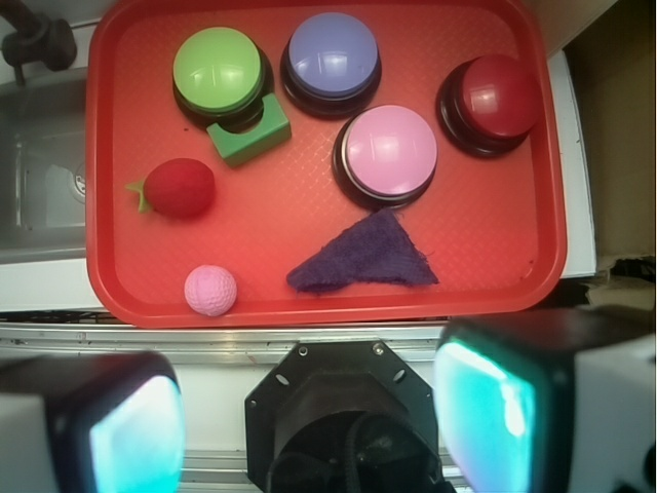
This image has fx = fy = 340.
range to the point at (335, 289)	27.9 centimeters
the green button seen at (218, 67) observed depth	26.0 centimeters
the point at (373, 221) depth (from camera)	27.8 centimeters
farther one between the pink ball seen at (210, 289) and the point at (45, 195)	The point at (45, 195)
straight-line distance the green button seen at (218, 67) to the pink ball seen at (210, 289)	17.3 centimeters
